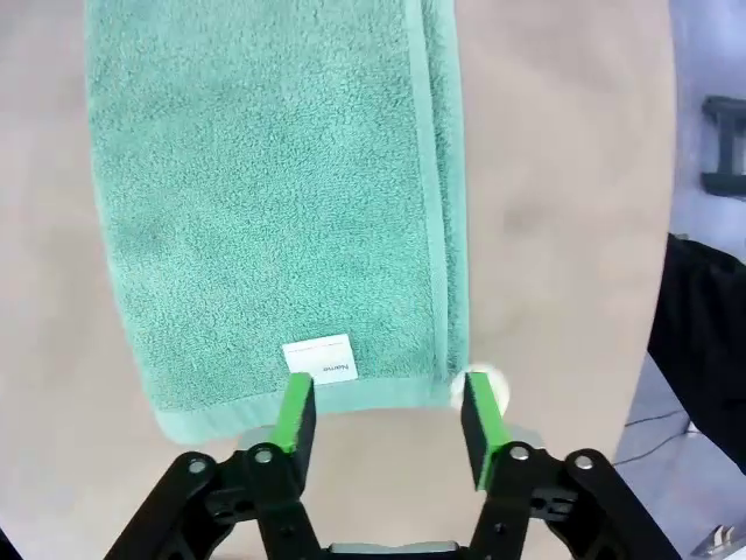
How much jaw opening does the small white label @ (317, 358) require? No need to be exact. 3 centimeters
